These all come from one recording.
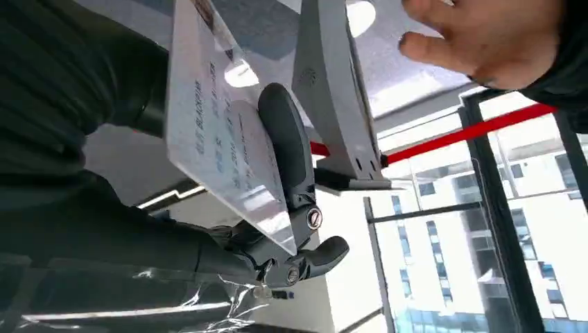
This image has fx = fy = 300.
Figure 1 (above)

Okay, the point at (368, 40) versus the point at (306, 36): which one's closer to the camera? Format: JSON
{"result": "point at (306, 36)"}
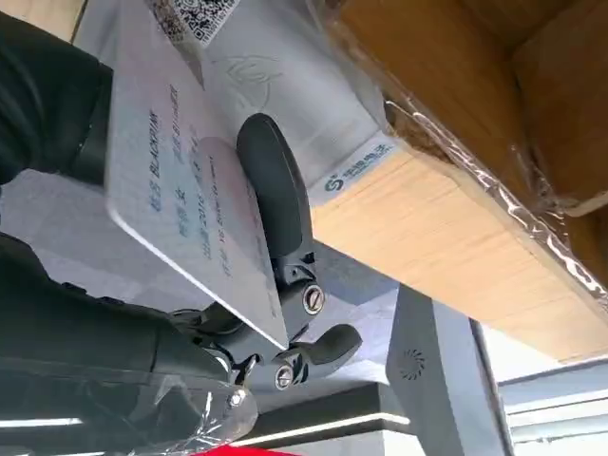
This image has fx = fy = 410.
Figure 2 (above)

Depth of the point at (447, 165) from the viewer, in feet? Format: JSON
{"result_ft": 0.3}
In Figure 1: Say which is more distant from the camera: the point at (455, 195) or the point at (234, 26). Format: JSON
{"result": "point at (455, 195)"}
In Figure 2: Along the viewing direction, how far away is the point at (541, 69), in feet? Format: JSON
{"result_ft": 0.3}
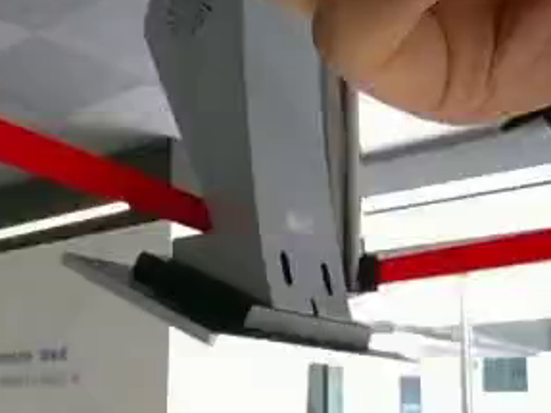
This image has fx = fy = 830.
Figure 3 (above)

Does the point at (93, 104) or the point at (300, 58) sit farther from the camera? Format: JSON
{"result": "point at (93, 104)"}
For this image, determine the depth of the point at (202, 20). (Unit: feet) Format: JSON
{"result_ft": 4.4}
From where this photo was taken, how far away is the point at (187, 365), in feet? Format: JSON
{"result_ft": 11.5}
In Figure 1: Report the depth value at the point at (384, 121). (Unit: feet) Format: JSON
{"result_ft": 12.4}
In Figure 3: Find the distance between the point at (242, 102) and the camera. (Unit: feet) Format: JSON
{"result_ft": 4.1}
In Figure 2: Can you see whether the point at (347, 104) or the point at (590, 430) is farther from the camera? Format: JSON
{"result": "point at (590, 430)"}
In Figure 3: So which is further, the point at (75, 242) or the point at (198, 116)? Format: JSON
{"result": "point at (75, 242)"}
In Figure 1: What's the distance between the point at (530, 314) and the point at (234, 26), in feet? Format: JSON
{"result_ft": 11.2}
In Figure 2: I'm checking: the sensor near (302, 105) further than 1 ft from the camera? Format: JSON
{"result": false}
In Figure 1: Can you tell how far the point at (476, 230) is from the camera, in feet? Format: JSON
{"result_ft": 11.2}
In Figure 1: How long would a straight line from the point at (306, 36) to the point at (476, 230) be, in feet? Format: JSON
{"result_ft": 10.4}
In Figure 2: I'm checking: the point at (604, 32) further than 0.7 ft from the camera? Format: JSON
{"result": false}
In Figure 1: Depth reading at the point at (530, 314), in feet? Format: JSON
{"result_ft": 8.8}
